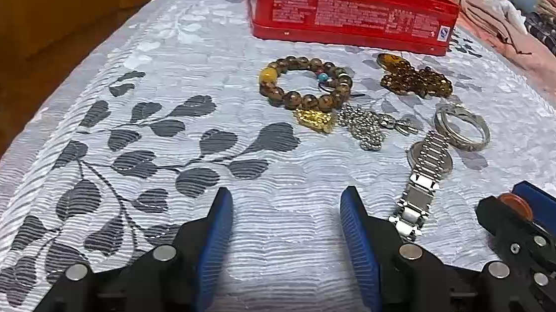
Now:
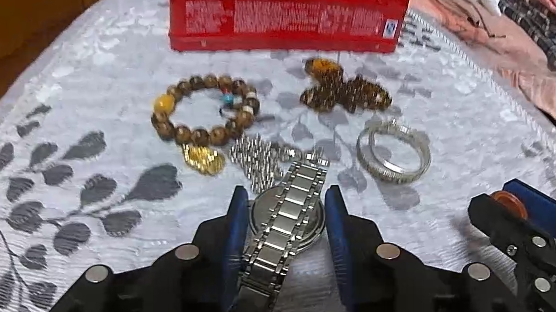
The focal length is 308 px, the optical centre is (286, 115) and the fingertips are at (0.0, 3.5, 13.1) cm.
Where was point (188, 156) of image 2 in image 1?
[302, 117]
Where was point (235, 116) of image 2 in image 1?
[335, 90]
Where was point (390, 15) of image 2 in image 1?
[444, 22]
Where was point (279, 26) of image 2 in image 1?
[354, 23]
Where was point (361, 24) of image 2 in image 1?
[420, 27]
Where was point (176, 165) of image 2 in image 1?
[292, 124]
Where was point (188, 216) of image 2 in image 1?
[312, 164]
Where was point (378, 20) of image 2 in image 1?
[434, 25]
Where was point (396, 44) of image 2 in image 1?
[446, 48]
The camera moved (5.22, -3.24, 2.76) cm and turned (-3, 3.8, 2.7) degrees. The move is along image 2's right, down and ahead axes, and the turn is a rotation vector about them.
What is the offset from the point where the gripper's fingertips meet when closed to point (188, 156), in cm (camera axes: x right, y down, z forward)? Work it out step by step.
Same point in image 1: (302, 117)
Lens distortion: small
Without the rotation = (302, 117) rotated by (3, -3.8, -2.7) degrees = (281, 101)
Parallax in x = 281 − 188 = 93 px
Pixels from centre = 281 − 286 = -5 px
Depth = (focal length × move right − pixels from centre × move ahead) / parallax = (308 × 5.22 − (-5) × 2.76) / 93 = (1607.76 − (-13.8)) / 93 = 1621.56 / 93 = 17.4 cm
Right of the camera ≈ -5.8 cm
Down from the camera ≈ 2.4 cm
From the fingertips = (right, down, depth) − fingertips = (-5.8, 2.4, 17.4) − (0.0, 3.5, 13.1) = (-5.8, -1.1, 4.3) cm
Between the fingers? no
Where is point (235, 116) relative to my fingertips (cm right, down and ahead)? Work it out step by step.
Same point in image 1: (335, 90)
Lens distortion: small
Without the rotation = (335, 90) rotated by (3, -3.8, -2.7) degrees = (313, 72)
Parallax in x = 313 − 235 = 78 px
Pixels from centre = 313 − 286 = 27 px
Depth = (focal length × move right − pixels from centre × move ahead) / parallax = (308 × 5.22 − 27 × 2.76) / 78 = (1607.76 − 74.52) / 78 = 1533.24 / 78 = 19.7 cm
Right of the camera = (x − centre x) × depth / focal length = (235 − 286) × 19.7 / 308 = -3.3 cm
Down from the camera = (y − centre y) × depth / focal length = (116 − 115) × 19.7 / 308 = 0.1 cm
From the fingertips = (right, down, depth) − fingertips = (-3.3, 0.1, 19.7) − (0.0, 3.5, 13.1) = (-3.3, -3.4, 6.6) cm
Between the fingers? no
